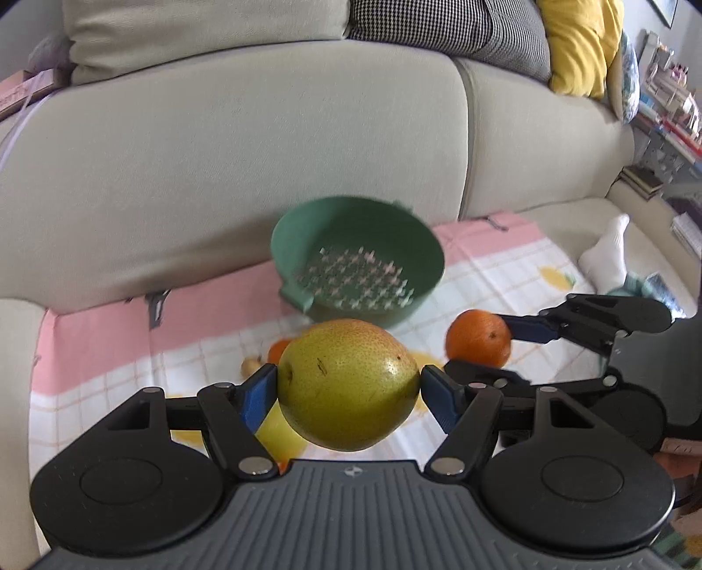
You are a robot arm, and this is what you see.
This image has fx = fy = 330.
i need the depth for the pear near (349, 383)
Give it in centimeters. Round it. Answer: 12 centimeters
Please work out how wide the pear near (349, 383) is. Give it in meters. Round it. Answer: 0.06 meters
